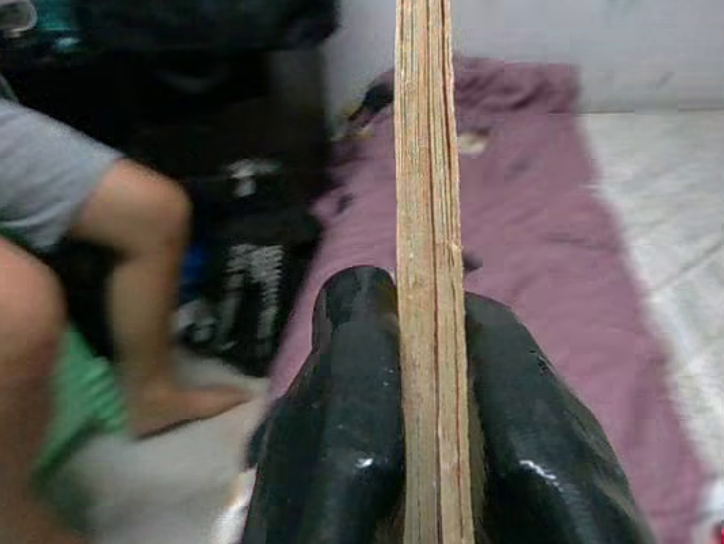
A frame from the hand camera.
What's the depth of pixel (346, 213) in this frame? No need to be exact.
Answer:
~0.90 m.
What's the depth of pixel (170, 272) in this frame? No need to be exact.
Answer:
~0.91 m.
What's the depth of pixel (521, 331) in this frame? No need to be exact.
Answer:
~0.08 m.
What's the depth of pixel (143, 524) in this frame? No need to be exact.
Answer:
~0.91 m.
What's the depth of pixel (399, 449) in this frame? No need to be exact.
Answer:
~0.06 m.
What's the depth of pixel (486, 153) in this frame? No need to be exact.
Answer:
~1.02 m.
